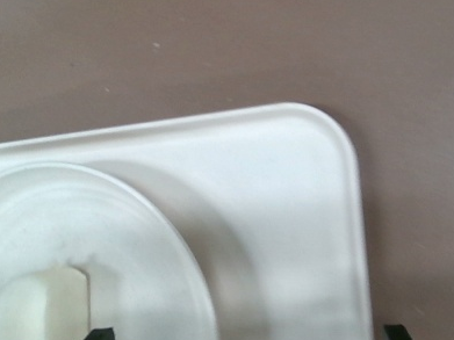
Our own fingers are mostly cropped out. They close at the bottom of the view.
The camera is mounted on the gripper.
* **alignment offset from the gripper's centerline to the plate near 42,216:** left 12.9 cm, up 2.1 cm
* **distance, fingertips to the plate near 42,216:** 16.9 cm
